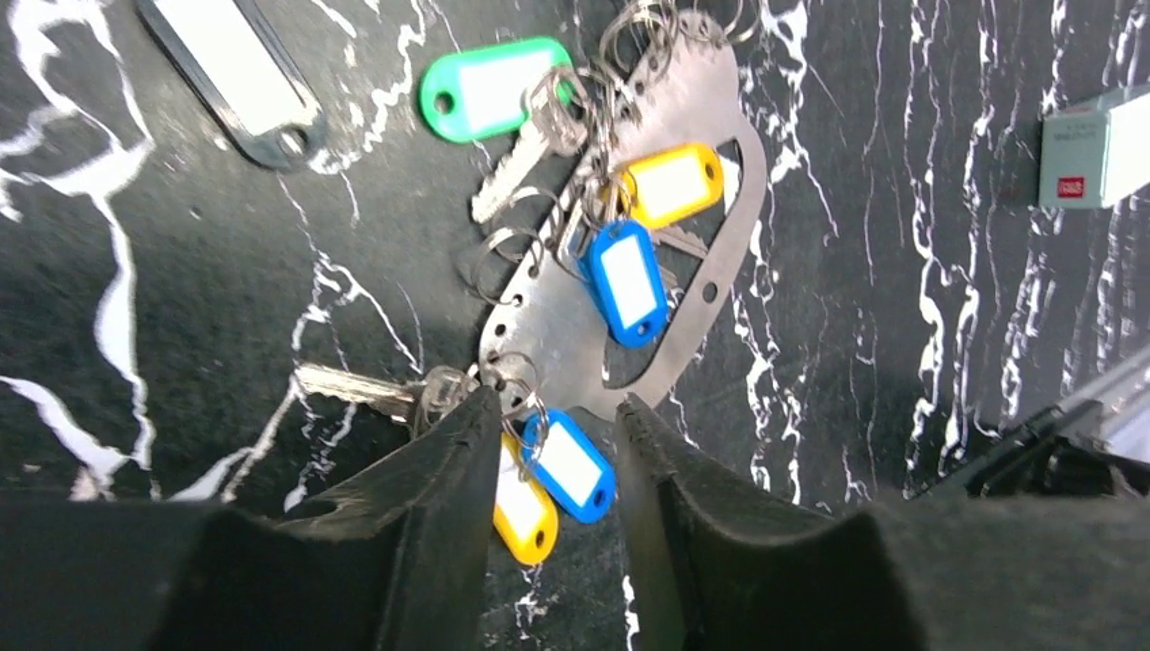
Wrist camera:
Question: Would the yellow key at <673, 179> go between two walls 50 millimeters apart? Return JSON.
Answer: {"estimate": true}

Question: Hey, how wide's the blue tag at <568, 467>? In mm, please. Roughly is fine. Return JSON.
Answer: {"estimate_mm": 21}

Question: What is the distance between the camera and the yellow key at <673, 179>? In mm, please. Roughly is fine. Return JSON.
Answer: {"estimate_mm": 198}

